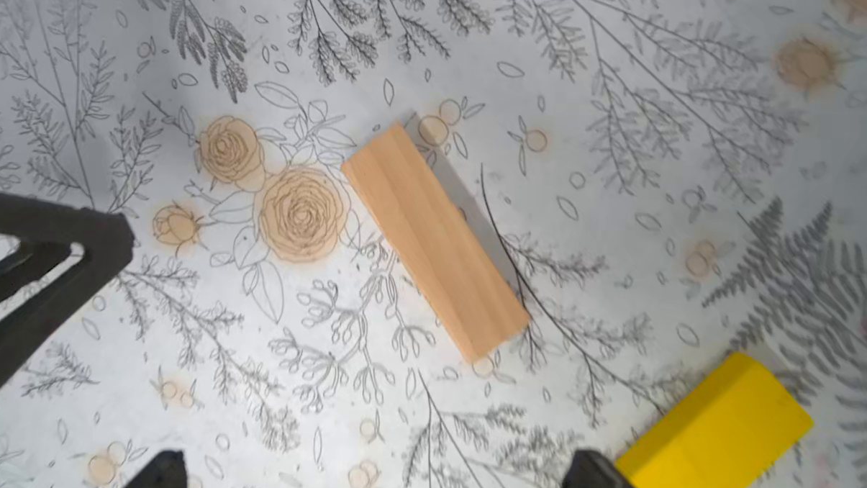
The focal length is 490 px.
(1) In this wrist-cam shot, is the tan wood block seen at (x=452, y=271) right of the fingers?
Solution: yes
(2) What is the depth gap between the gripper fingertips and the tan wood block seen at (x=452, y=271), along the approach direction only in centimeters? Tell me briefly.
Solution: About 9.6 centimetres.
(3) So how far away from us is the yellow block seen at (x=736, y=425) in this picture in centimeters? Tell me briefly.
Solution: Its depth is about 17.9 centimetres.
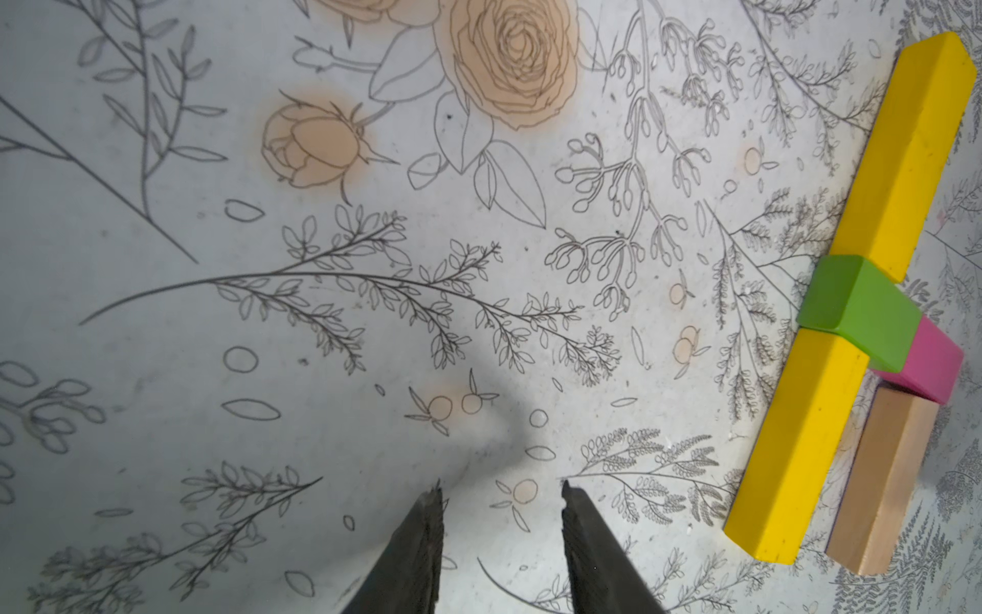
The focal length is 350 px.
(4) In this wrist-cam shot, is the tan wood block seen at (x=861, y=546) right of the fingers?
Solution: yes
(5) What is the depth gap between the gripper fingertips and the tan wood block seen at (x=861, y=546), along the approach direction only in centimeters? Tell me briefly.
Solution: About 4.2 centimetres.
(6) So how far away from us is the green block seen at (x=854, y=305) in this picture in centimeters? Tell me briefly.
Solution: Its depth is about 13.6 centimetres.
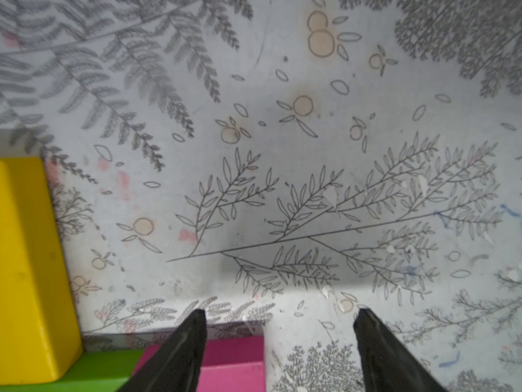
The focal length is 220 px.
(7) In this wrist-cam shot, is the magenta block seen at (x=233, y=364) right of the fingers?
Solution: no
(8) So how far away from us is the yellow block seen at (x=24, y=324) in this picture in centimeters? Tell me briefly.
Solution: Its depth is about 9.0 centimetres.
